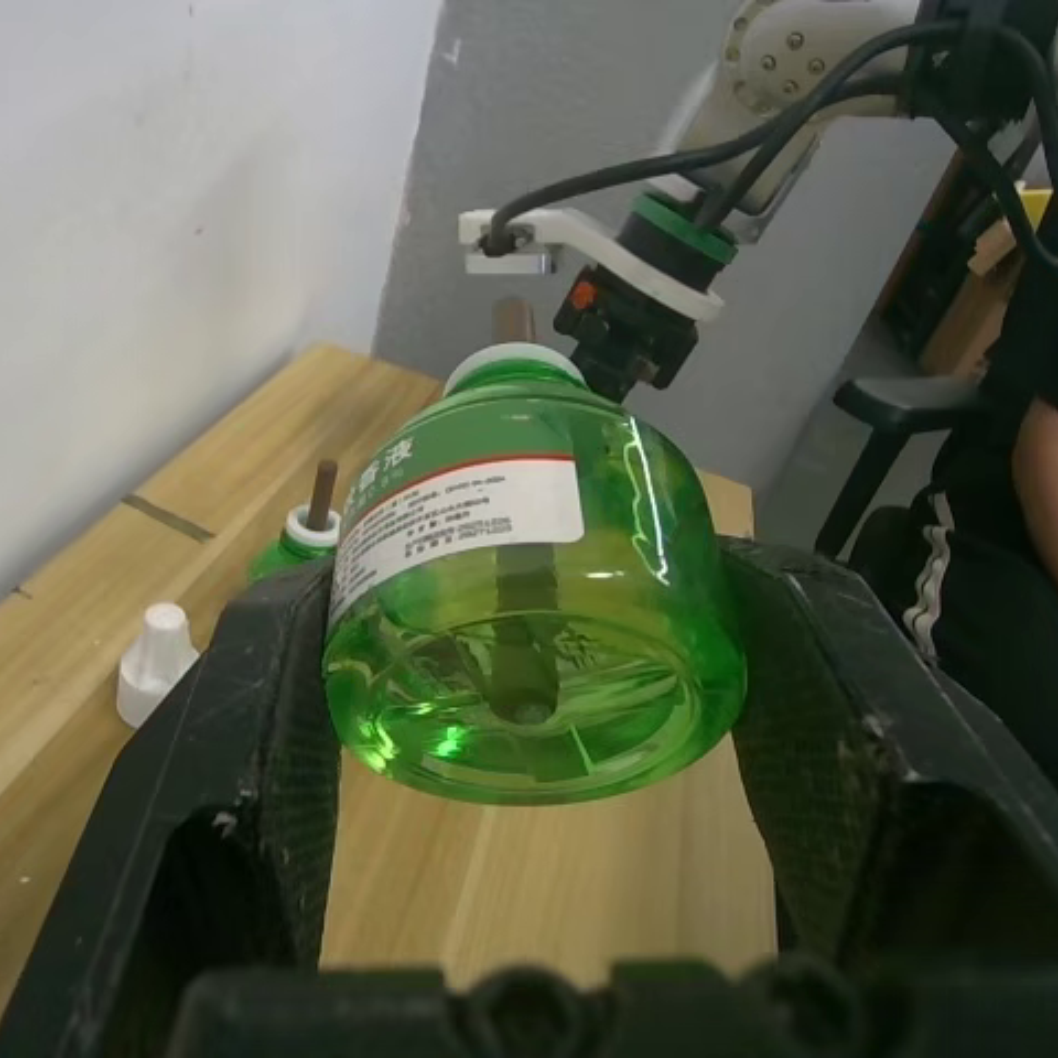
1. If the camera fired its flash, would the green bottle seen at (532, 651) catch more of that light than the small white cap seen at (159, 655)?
yes
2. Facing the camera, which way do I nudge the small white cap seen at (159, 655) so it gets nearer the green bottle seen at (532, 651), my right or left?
left
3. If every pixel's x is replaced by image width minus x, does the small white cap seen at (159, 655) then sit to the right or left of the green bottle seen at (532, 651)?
right
